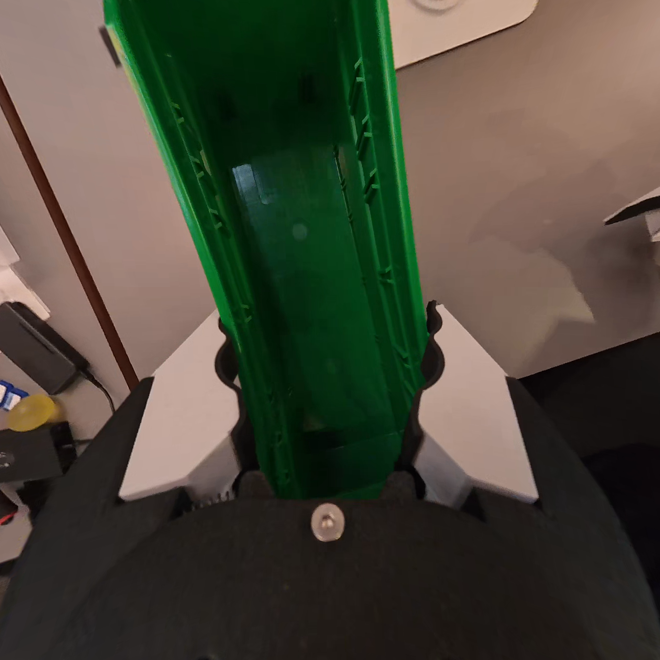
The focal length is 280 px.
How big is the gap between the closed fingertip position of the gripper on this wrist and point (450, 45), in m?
0.430

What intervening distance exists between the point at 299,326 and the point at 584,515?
178 millimetres

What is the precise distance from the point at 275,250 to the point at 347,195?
63 millimetres

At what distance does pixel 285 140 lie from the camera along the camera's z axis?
0.187 metres

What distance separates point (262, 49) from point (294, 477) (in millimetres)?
250

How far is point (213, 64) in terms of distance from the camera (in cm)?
15.0

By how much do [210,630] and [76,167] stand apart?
526 mm

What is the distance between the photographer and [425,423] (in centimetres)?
7.1

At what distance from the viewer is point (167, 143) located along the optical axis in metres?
0.105

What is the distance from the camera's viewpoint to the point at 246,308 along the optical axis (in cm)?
14.3

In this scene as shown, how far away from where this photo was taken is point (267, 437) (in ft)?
0.469

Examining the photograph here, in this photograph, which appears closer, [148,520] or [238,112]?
[148,520]

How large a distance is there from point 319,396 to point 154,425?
0.158 meters

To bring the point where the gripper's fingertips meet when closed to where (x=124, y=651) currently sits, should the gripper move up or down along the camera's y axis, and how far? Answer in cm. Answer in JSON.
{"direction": "down", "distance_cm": 5.8}

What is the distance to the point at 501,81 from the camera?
14.25 inches

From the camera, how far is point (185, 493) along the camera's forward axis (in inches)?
2.33

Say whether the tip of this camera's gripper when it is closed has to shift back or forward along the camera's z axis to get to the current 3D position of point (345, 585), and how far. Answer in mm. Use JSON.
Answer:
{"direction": "back", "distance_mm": 110}

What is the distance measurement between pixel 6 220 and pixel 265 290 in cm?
43.6

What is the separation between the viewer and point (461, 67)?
0.360 metres

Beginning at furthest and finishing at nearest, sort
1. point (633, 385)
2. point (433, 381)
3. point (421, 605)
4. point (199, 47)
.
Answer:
point (633, 385) > point (199, 47) > point (433, 381) > point (421, 605)

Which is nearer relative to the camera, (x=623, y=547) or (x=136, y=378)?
(x=623, y=547)

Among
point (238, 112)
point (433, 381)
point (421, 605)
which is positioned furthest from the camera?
point (238, 112)

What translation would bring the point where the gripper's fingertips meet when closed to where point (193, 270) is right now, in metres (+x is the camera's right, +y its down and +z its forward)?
(-0.191, -0.068, 0.233)

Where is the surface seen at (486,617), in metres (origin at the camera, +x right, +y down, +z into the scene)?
(0.022, 0.041, 0.039)

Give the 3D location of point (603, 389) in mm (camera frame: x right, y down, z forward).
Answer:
(416, 91, 422)

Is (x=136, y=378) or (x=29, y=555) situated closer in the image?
(x=29, y=555)

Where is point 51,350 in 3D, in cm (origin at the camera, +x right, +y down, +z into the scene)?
(-37.3, 2.8, 37.0)
